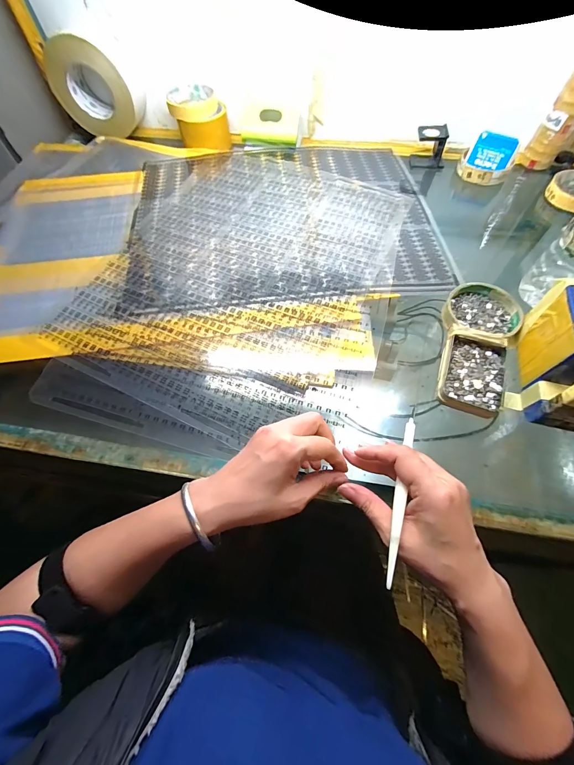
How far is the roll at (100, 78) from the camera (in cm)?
56.1
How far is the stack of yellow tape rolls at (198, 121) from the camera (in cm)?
55.5
